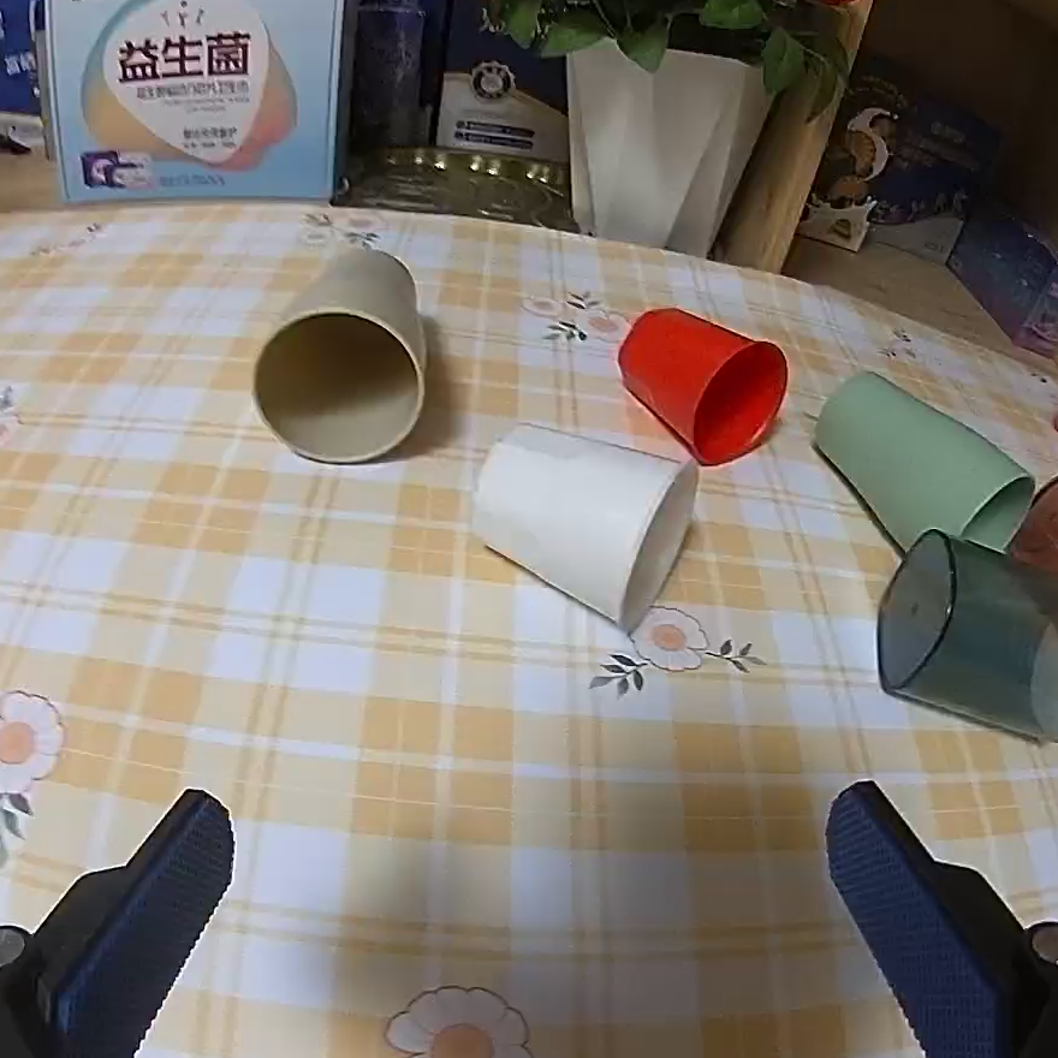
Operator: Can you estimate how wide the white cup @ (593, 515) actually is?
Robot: about 2.1 inches
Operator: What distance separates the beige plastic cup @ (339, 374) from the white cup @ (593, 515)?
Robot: about 5.8 inches
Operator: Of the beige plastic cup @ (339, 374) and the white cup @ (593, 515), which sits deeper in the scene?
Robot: the beige plastic cup
